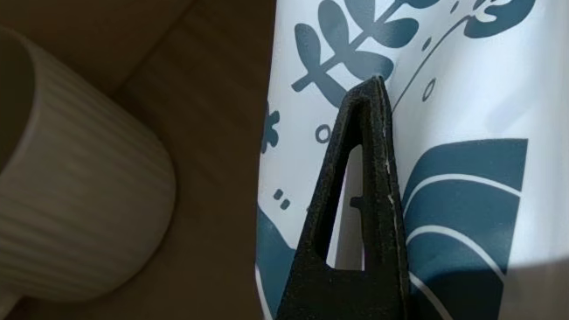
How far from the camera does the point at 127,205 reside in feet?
0.790

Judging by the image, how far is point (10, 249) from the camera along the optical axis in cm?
20.8

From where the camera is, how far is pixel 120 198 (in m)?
0.237

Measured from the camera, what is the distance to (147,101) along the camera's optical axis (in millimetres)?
308

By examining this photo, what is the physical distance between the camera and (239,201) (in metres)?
0.264

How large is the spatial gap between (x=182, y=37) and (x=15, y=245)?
15.1 cm

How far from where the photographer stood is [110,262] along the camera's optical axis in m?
0.247

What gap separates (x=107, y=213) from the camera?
0.232 m

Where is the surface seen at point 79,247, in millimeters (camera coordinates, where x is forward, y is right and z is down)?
(229, -78, 33)

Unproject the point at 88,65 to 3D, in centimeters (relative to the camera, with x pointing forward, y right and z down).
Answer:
(29.6, -9.8, -4.9)

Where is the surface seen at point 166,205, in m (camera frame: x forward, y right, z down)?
(0.266, -0.052, 0.020)

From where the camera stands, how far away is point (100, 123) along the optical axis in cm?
23.0

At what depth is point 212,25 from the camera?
31.3cm
